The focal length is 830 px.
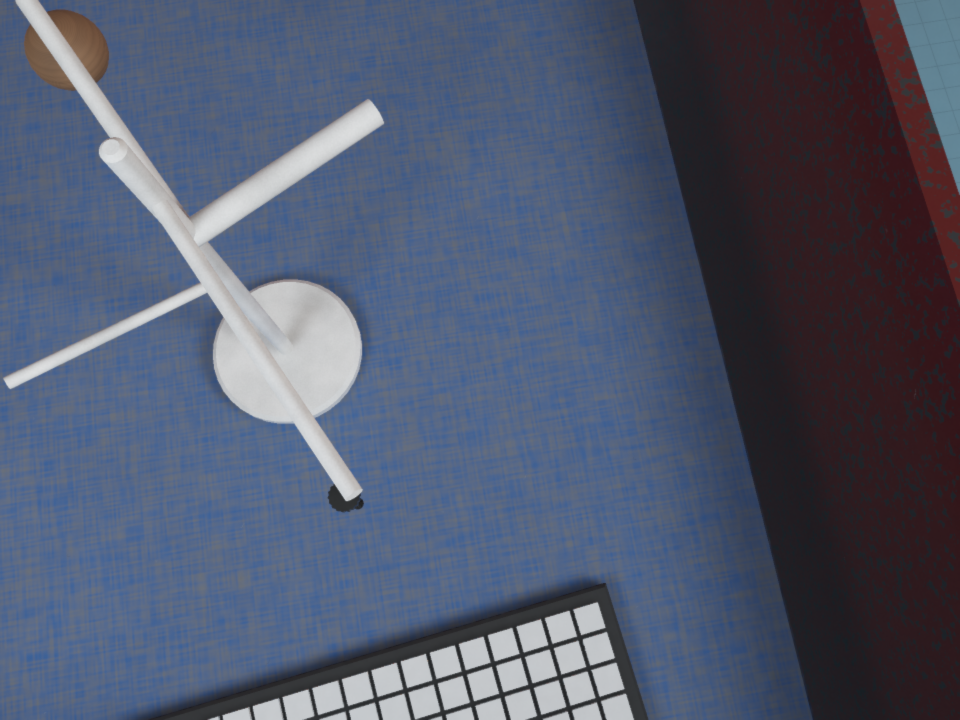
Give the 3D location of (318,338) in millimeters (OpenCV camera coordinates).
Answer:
(-112, -15, 578)

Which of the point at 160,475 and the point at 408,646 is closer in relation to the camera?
the point at 408,646

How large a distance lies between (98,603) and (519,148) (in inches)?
17.07

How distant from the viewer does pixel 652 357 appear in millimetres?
589

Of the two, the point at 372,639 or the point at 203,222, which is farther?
the point at 372,639

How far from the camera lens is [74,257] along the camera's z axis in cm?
60.7

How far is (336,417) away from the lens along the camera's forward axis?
1.899ft

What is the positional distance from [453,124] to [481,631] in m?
0.368

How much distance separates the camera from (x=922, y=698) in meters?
0.556

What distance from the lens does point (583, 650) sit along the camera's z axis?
0.528 m

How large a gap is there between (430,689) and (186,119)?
449mm

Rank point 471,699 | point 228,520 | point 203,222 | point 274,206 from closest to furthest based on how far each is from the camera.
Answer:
point 203,222 → point 471,699 → point 228,520 → point 274,206

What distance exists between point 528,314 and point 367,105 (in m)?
0.243

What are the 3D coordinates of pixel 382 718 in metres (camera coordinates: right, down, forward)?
(-0.061, 0.223, 0.518)

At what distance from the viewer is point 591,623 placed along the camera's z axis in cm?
52.9

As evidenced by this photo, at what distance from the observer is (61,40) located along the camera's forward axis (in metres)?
0.401

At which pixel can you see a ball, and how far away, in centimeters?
[79,42], 42.1 centimeters

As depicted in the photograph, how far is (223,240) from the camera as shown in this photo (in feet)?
2.004
